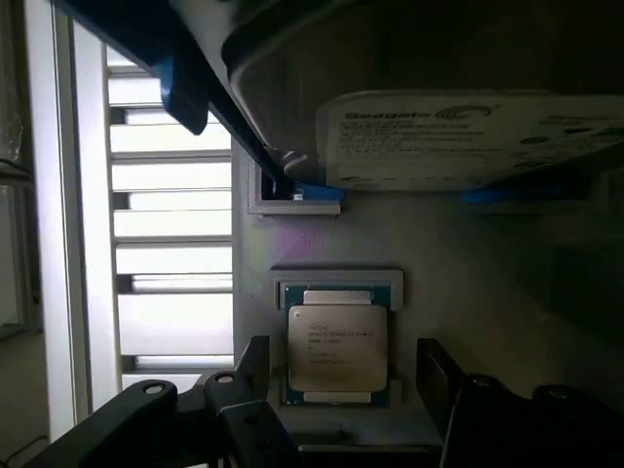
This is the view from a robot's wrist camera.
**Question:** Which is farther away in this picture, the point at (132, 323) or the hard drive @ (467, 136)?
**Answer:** point at (132, 323)

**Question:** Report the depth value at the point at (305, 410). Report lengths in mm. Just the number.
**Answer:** 175

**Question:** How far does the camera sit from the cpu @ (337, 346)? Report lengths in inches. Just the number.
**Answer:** 6.4

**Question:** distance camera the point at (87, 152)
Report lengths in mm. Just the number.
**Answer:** 183

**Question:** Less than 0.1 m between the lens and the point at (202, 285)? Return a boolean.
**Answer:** false

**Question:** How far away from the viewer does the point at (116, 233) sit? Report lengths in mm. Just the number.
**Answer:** 185

